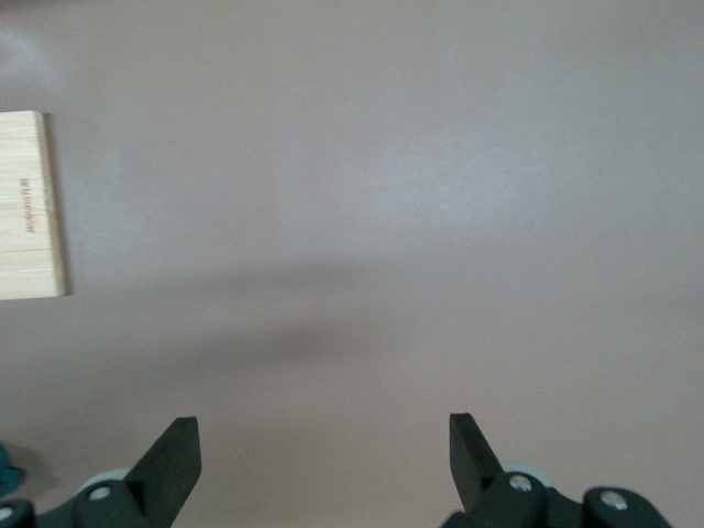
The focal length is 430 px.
Operator: Verify: the point at (43, 276) has smaller depth from the camera than the point at (468, 482). (yes/no)
Robot: No.
Operator: What's the camera depth reading for the point at (617, 267)?
Robot: Approximately 53.0 cm.
Operator: Depth to the point at (271, 348), please.
Robot: Approximately 56.3 cm.
Operator: i need the depth for the point at (263, 426)
Robot: Approximately 57.5 cm.
Operator: Give me the depth of the point at (117, 61).
Robot: Approximately 53.5 cm.
Operator: Please tell me the depth of the point at (389, 204) as seen from the camera.
Robot: Approximately 53.7 cm.
